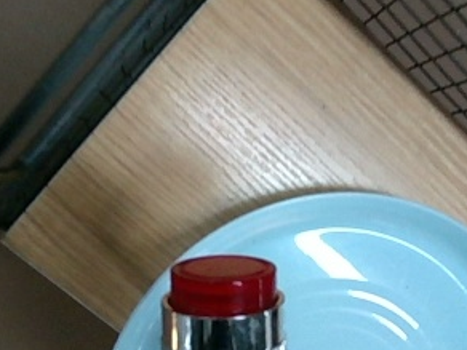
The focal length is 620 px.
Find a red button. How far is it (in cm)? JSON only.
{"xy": [210, 286], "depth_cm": 13.1}
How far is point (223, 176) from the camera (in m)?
0.24
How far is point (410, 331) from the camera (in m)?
0.26
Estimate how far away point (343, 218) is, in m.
0.24
